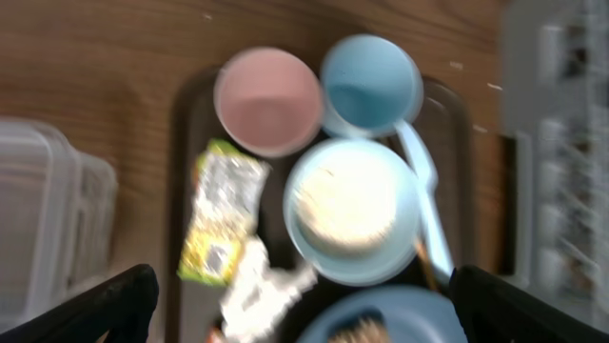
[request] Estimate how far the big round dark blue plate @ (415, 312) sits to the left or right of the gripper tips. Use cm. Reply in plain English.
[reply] The lateral move that lines the hand up with the big round dark blue plate @ (415, 312) is 10.3 cm right.
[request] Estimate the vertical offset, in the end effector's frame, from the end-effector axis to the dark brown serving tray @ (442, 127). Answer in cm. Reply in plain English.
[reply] The TCP, moving up or down in gripper coordinates to center on the dark brown serving tray @ (442, 127), needs to go 3.0 cm down.
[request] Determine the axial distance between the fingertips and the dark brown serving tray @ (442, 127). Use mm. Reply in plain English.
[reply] The gripper's remaining advance to be level with the dark brown serving tray @ (442, 127) is 246 mm.
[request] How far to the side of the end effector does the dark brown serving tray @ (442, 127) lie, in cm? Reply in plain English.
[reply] The side-to-side move that centers the gripper on the dark brown serving tray @ (442, 127) is 14.5 cm right.
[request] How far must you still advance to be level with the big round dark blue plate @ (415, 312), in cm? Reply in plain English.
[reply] Along the gripper's pointing direction, the big round dark blue plate @ (415, 312) lies ahead of the fingertips by 13.2 cm.
